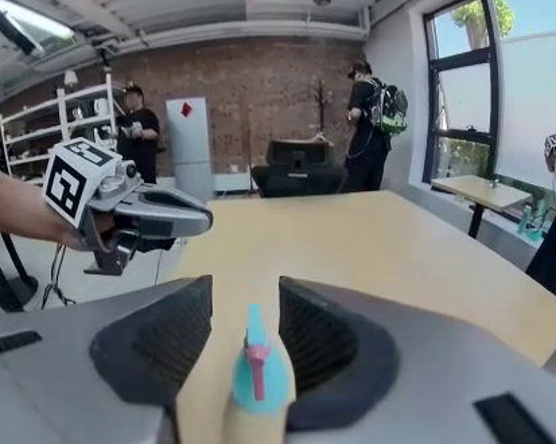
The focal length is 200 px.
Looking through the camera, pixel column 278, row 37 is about 2.262 meters away.
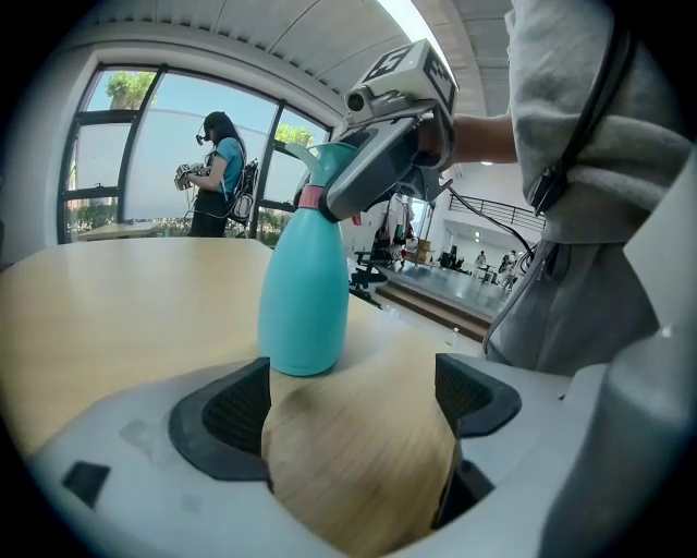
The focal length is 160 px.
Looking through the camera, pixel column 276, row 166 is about 1.845 meters away.
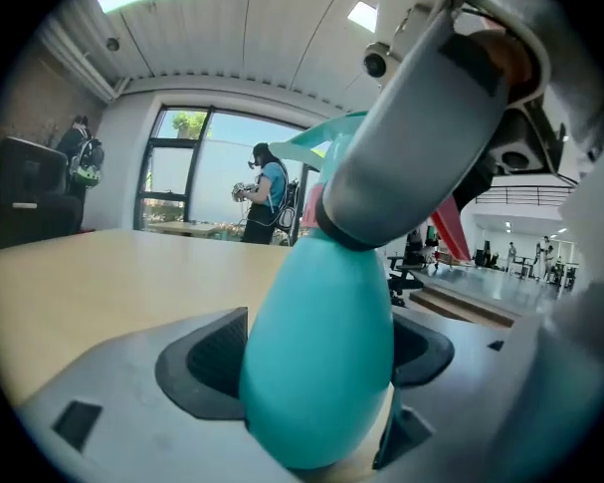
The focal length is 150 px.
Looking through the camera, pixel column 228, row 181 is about 2.040 meters away.
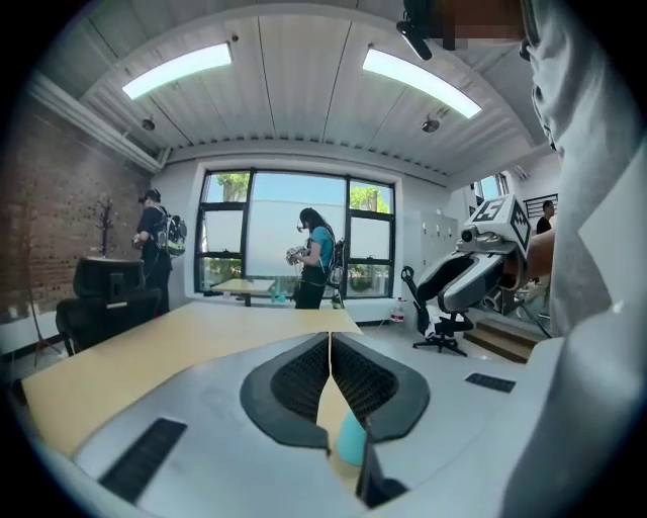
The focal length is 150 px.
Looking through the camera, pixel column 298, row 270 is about 2.449 meters away.
